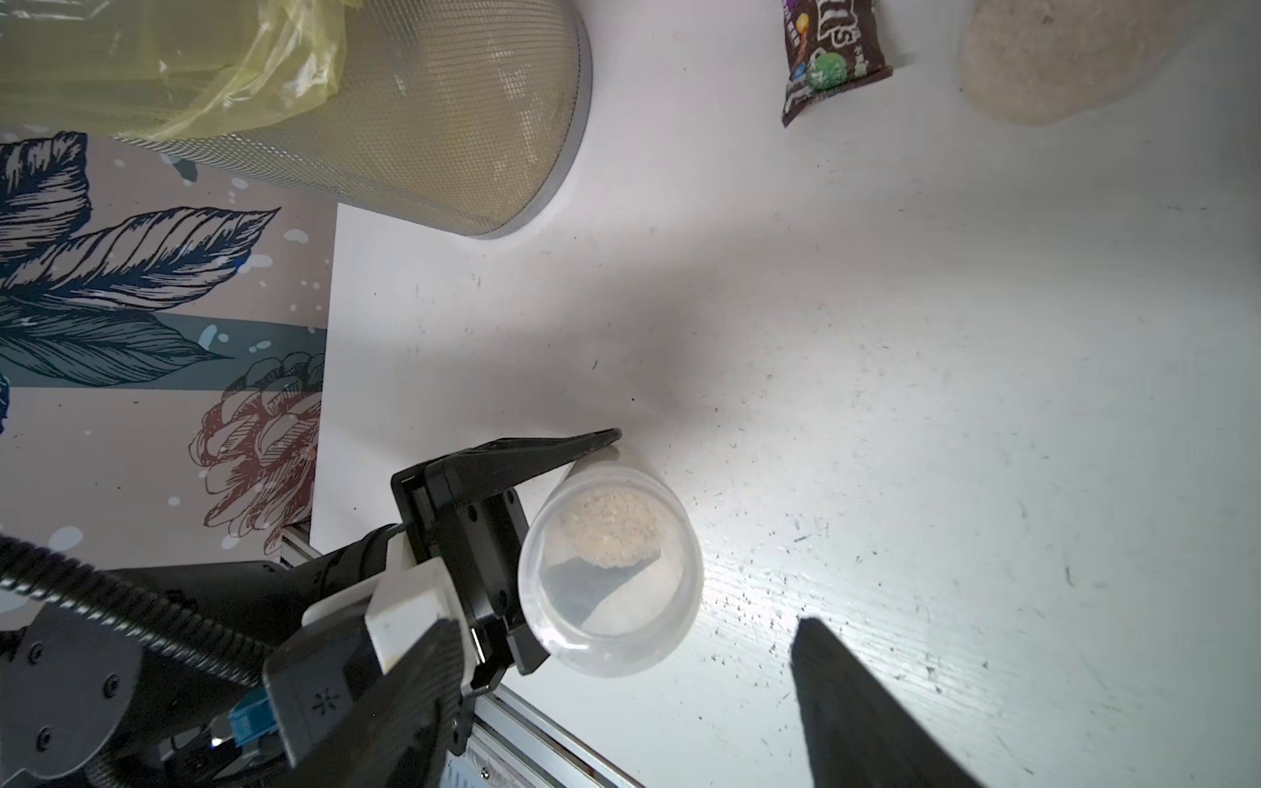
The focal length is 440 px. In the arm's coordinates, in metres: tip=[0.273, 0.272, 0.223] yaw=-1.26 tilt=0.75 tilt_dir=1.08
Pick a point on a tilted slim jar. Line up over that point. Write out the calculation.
Tilted slim jar: pixel (611, 574)
Spot straight below the gripper: (816, 493)
Gap right in the picture ≈ -0.029 m
Gap up in the picture ≈ -0.002 m
Picture right, in the arm's axes = (cos(yaw), sin(yaw)) = (cos(-1.26), sin(-1.26)) = (0.306, -0.952)
Picture up, in the arm's axes = (-sin(yaw), cos(yaw)) = (0.952, 0.306)
Move = gap right × picture right + gap up × picture up = -0.029 × (0.306, -0.952) + (-0.002) × (0.952, 0.306) = (-0.011, 0.027) m
New position = tip + move = (0.273, 0.272) + (-0.011, 0.027) = (0.262, 0.299) m
Length of the move = √((-0.011)² + 0.027²) = 0.029 m
Lined up to begin with (within 0.02 m)? 0.029 ≥ 0.02, so no
